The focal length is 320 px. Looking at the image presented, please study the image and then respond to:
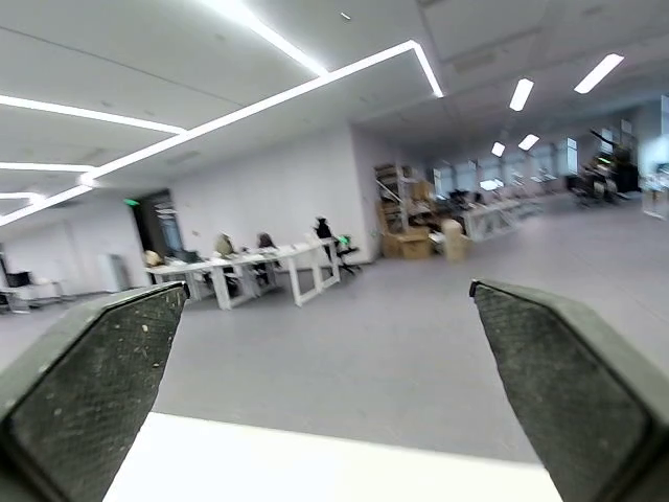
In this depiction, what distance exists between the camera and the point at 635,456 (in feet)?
0.148

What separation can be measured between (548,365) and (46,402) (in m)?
0.091

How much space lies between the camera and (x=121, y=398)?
0.226 feet

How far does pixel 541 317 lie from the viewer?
0.067 meters

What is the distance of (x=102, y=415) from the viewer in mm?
63

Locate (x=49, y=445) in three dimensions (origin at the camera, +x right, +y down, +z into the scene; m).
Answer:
(-0.046, 0.028, 0.051)

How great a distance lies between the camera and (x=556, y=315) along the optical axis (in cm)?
6.3

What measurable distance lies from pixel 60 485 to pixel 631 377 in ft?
0.309

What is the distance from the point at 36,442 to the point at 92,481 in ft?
0.055

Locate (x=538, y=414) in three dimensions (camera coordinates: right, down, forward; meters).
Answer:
(0.044, 0.031, 0.068)

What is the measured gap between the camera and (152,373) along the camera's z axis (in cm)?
8.0

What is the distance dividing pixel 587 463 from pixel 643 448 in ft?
0.042

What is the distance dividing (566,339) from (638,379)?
0.042 ft

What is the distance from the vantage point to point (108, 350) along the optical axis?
0.215 feet

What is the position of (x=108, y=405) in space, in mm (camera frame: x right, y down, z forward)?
(-46, 28, 65)

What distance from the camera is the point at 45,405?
0.168ft

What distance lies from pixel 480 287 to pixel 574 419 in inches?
1.60

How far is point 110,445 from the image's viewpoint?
0.065 m
